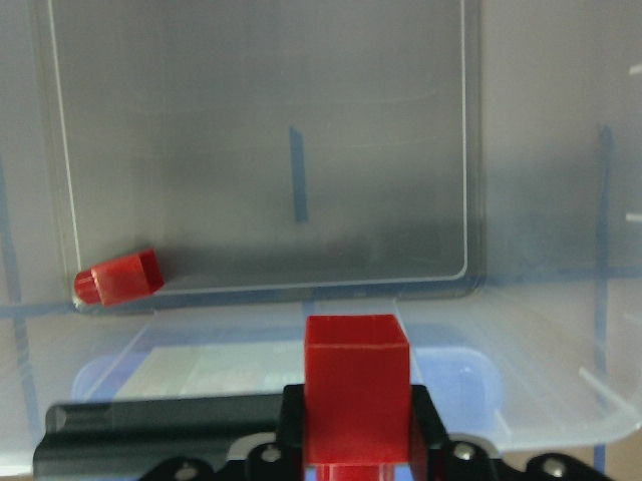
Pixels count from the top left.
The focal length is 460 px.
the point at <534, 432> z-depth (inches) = 8.2
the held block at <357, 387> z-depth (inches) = 5.5
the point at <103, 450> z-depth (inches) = 8.1
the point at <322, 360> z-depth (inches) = 5.5
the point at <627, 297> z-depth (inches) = 14.6
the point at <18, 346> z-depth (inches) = 13.4
